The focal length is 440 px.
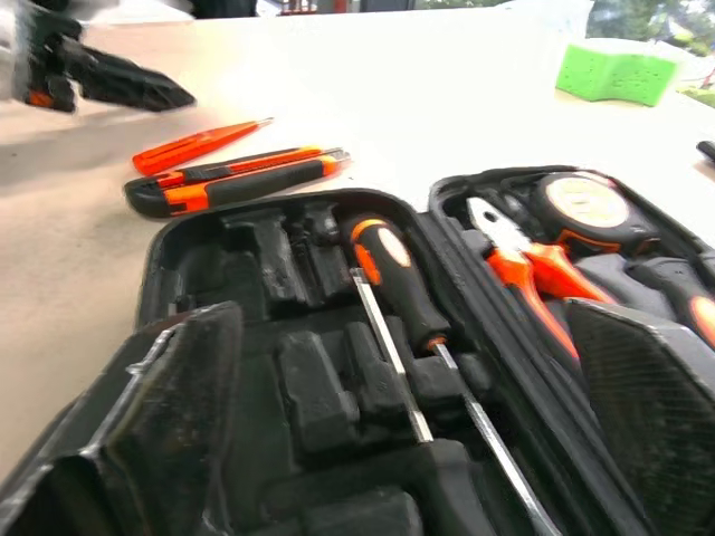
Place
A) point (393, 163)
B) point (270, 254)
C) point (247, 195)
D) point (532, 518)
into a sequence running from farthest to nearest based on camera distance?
point (393, 163) → point (247, 195) → point (270, 254) → point (532, 518)

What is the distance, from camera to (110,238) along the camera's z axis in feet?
0.858

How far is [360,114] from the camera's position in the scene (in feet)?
1.275

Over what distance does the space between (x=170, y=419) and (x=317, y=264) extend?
0.163m

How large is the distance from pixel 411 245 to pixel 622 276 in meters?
0.106

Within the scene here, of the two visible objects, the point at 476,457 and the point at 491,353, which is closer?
the point at 476,457

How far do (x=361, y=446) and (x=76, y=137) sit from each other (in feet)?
1.080

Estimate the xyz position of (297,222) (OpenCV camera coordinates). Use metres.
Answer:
(-0.030, -0.026, 0.242)

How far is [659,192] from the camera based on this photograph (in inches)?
12.88

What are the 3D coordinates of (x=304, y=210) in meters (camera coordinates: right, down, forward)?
(-0.027, -0.033, 0.244)

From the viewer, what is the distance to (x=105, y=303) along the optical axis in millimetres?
226

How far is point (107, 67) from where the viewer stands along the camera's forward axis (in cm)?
32.1

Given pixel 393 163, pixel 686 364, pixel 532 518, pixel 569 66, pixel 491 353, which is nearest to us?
pixel 686 364

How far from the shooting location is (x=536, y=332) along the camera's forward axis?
189mm

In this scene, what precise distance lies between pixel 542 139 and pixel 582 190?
14.3 cm

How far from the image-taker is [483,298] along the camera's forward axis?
202 mm

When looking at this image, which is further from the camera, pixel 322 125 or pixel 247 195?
pixel 322 125

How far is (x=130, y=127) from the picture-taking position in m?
0.354

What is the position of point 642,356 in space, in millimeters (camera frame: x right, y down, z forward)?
(47, 14, 71)

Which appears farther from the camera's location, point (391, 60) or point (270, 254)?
point (391, 60)

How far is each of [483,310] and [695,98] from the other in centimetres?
46.8

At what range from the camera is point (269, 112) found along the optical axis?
38.4 centimetres
